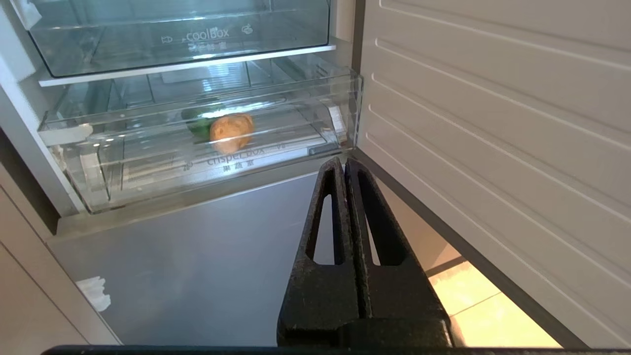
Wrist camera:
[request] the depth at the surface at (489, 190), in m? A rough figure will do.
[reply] around 0.39 m
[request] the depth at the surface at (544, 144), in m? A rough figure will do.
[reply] around 0.32 m
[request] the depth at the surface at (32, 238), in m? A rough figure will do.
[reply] around 0.57 m
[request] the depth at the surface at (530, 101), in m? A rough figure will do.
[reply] around 0.32 m
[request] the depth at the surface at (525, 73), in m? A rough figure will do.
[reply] around 0.32 m
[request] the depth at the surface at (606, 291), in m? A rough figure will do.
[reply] around 0.31 m
